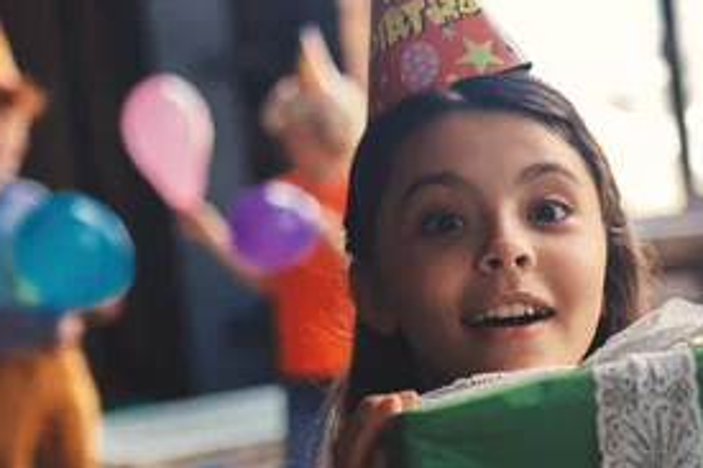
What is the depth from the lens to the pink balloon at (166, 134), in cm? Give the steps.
Edge pixels: (173, 73), (173, 210)
True size across the line of sight ≈ 29.0 cm
Size in pixels = 210 - 73 = 137 px
Focal length ≈ 1350 px
Depth = focal length × true size / size in pixels = 1350 × 29.0 / 137 = 285.8 cm
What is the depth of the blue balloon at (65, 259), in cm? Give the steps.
Edge pixels: (9, 251), (135, 251)
True size across the line of sight ≈ 24.4 cm
Size in pixels = 135 - 9 = 126 px
Depth = focal length × true size / size in pixels = 1350 × 24.4 / 126 = 261.4 cm
